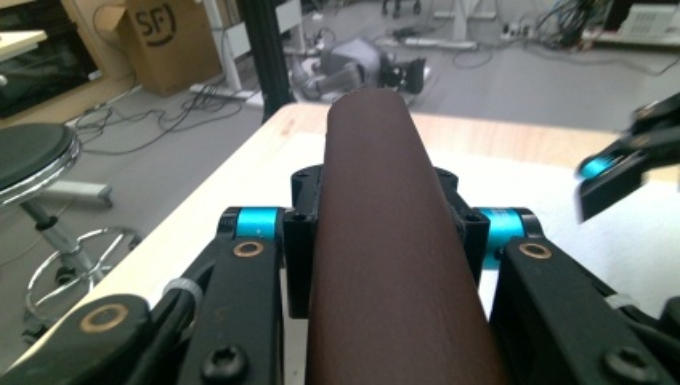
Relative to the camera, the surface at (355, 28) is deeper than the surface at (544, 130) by 2.50 m.
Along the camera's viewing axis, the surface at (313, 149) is 0.43 m out.
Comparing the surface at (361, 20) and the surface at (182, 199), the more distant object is the surface at (361, 20).
